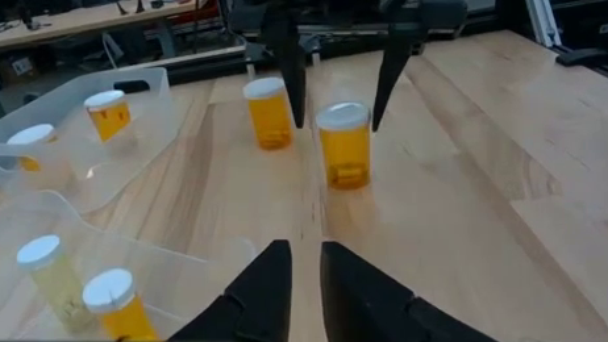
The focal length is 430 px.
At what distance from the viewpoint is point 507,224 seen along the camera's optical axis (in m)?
0.318

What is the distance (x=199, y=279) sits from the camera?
304mm

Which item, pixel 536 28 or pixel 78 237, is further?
pixel 536 28

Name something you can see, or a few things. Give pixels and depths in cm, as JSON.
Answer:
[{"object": "bottle", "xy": [345, 145], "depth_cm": 35.8}]

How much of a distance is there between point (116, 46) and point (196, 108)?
3.098m

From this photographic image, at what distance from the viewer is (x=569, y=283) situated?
266 millimetres

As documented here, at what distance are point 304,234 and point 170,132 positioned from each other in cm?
26.7

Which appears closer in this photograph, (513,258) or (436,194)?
(513,258)

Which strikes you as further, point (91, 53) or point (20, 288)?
point (91, 53)

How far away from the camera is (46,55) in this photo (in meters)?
3.518

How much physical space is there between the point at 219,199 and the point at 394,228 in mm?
162

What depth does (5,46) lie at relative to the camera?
82.10 inches

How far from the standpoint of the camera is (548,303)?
25.5cm

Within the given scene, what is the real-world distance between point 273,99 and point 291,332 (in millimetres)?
250

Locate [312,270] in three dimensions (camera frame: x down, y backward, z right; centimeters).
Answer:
(7.0, -30.0, 0.6)

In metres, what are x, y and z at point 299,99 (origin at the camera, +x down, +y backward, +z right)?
(-0.060, -0.364, -0.005)

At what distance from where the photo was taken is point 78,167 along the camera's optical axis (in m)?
0.421

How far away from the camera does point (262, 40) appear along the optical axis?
34.6cm
